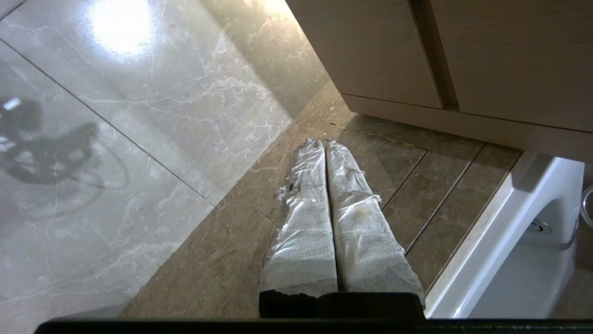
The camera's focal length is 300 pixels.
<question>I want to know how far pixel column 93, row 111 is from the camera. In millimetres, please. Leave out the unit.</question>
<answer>634</answer>
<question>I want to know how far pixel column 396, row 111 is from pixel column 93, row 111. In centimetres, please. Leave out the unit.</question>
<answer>63.9</answer>
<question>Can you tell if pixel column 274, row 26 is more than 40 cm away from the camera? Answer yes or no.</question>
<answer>Yes.</answer>
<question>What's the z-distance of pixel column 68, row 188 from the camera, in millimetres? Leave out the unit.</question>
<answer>649</answer>
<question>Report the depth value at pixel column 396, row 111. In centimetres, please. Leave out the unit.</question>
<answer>60.8</answer>
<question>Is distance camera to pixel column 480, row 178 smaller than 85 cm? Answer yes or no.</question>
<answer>Yes.</answer>
